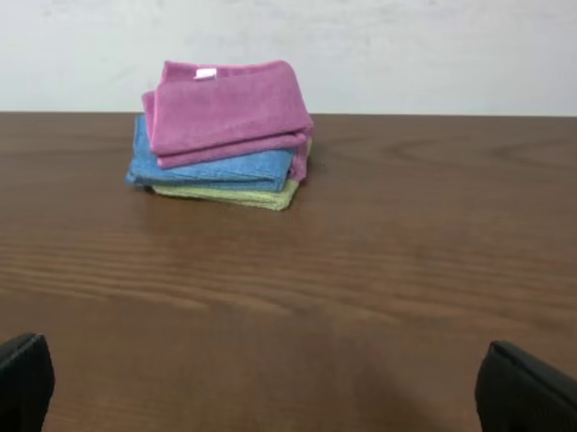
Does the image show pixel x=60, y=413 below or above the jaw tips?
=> below
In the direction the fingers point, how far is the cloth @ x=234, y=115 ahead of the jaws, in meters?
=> approx. 0.335 meters
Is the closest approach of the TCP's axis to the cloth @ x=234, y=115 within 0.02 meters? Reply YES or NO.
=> NO
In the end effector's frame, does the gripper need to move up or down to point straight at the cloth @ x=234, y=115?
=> down
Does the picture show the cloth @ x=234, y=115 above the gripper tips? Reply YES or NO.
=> YES
